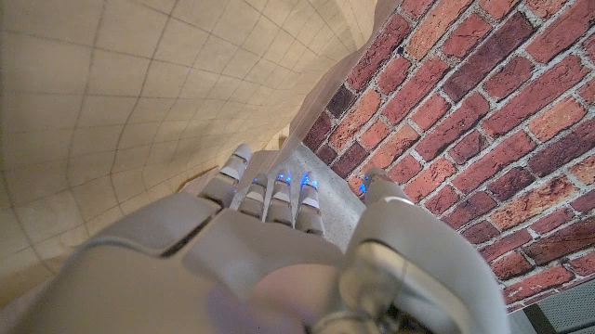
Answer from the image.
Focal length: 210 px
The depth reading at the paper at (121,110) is 12.5 cm.
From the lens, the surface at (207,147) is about 24.8 cm away.
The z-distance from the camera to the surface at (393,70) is 56.7 cm.
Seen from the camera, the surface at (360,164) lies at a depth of 67.5 cm.
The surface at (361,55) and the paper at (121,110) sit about 58.1 cm from each other.
